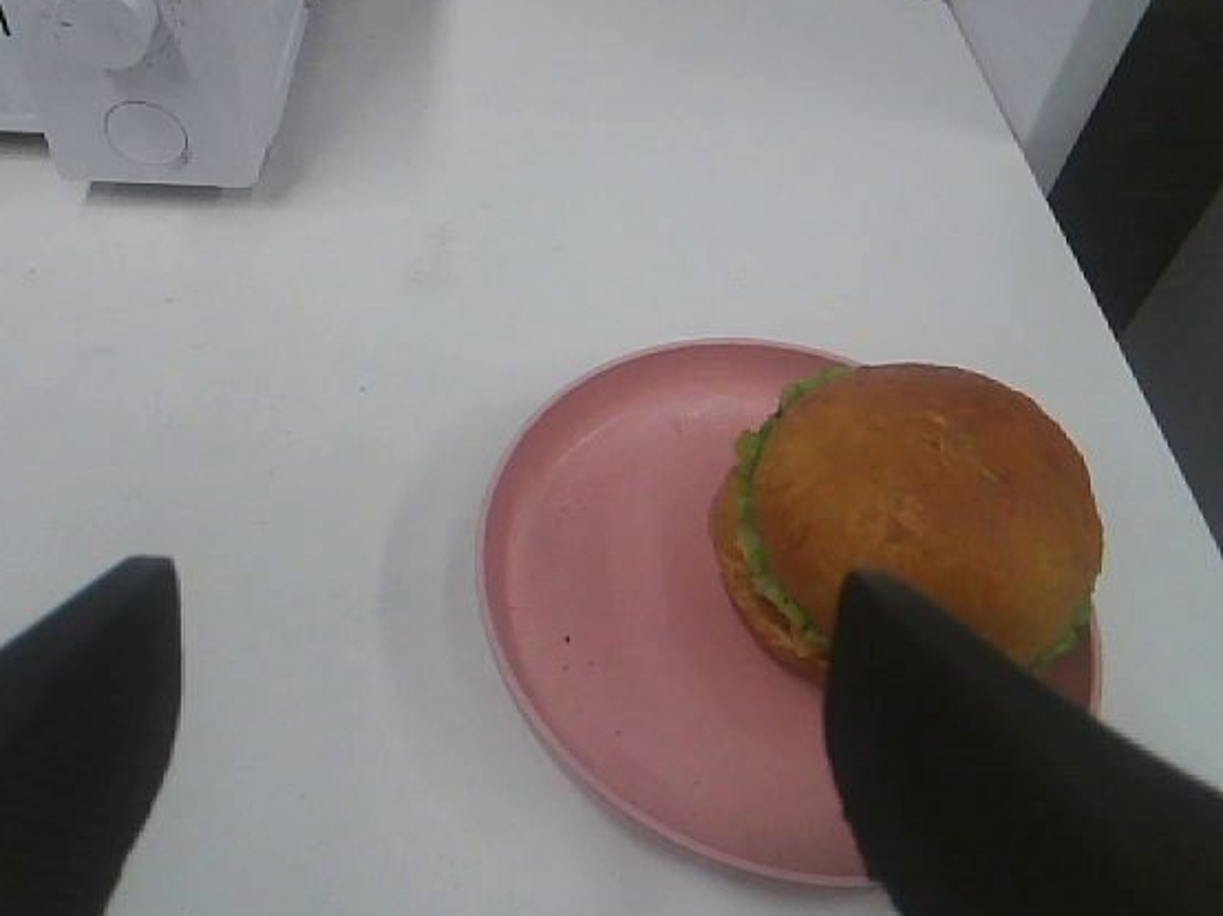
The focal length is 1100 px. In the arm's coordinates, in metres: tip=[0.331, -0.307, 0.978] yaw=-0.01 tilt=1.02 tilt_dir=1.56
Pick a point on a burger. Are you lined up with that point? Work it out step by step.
Burger: pixel (915, 515)
Where the gripper would land, going straight down: below the image
Offset right in the image ≈ 0.117 m
Offset up in the image ≈ 0.105 m
Image right, in the arm's axes = (cos(yaw), sin(yaw)) = (cos(-0.01), sin(-0.01)) = (1.000, -0.010)
Image up, in the arm's axes = (-sin(yaw), cos(yaw)) = (0.010, 1.000)
Move = offset right × image right + offset up × image up = 0.117 × (1.000, -0.010) + 0.105 × (0.010, 1.000) = (0.118, 0.104) m
Goal = tip + move = (0.331, -0.307) + (0.118, 0.104) = (0.449, -0.203) m
Length of the move = √(0.118² + 0.104²) = 0.157 m
Lined up (within 0.02 m)? 0.157 ≥ 0.02, so no
